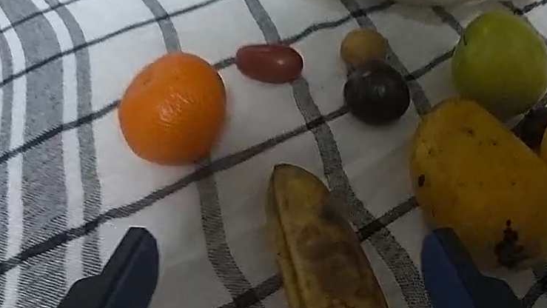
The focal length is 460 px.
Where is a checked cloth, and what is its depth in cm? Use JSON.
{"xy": [162, 27], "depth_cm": 26.1}
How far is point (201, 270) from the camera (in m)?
0.159
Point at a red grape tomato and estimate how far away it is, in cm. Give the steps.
Location: (268, 61)
Endpoints: (235, 63), (303, 63)
Size in pixels = 303 - 235 = 68 px
Real size ≈ 3.4 cm
Depth = focal length × real size / size in pixels = 460 × 3.4 / 68 = 23.0 cm
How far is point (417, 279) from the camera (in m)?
0.153
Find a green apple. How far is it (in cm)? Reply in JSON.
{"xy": [500, 63], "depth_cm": 17.9}
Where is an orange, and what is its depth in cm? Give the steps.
Location: (172, 106)
Endpoints: (143, 159), (206, 60)
Size in pixels = √((206 - 143)² + (159 - 60)²) = 117 px
Real size ≈ 4.7 cm
Depth = focal length × real size / size in pixels = 460 × 4.7 / 117 = 18.5 cm
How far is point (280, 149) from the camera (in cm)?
19.6
